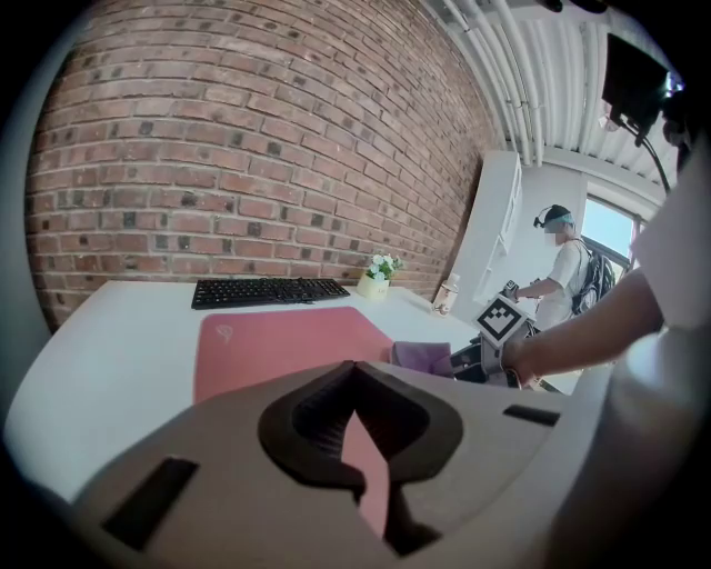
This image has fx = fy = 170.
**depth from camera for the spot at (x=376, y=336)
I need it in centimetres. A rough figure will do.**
around 41cm

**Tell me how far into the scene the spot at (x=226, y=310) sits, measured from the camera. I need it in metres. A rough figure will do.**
around 0.33m

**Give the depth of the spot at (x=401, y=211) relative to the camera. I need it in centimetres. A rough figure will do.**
around 75cm

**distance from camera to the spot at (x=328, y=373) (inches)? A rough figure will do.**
around 4in

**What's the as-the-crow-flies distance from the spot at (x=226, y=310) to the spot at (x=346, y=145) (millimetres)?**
around 610mm

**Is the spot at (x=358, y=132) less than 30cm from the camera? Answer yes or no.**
no

